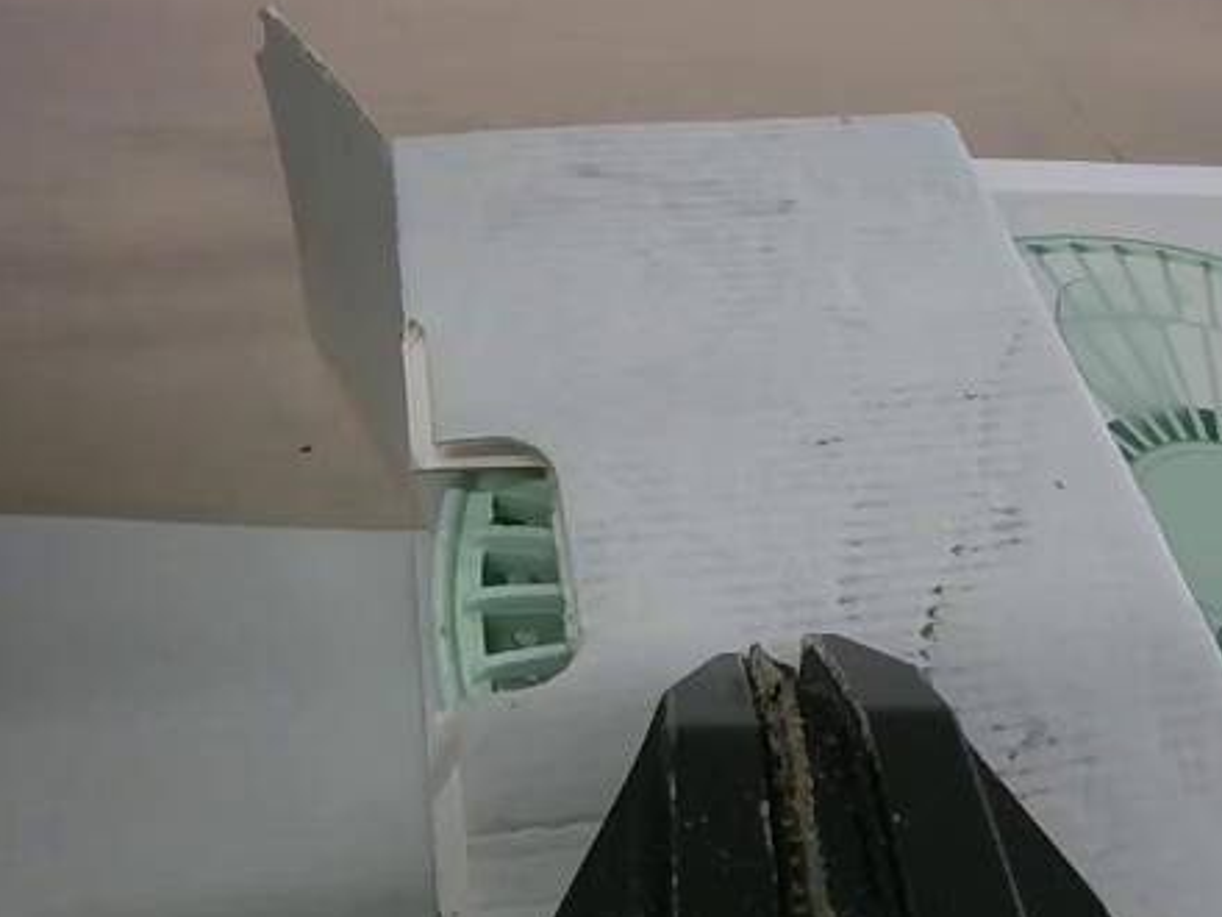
Seen from the camera, the fan at (495, 623) lies at a depth of 4 inches.
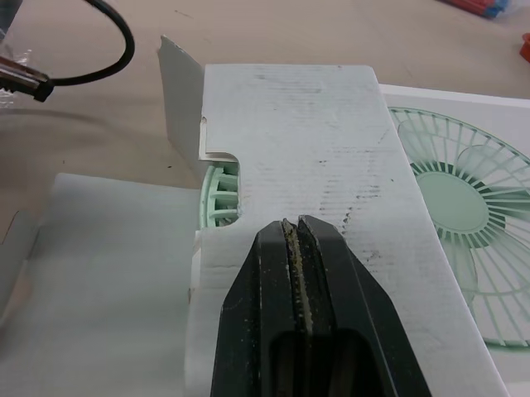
Seen from the camera, the pale green plastic fan at (221, 188) lies at a depth of 5 inches.
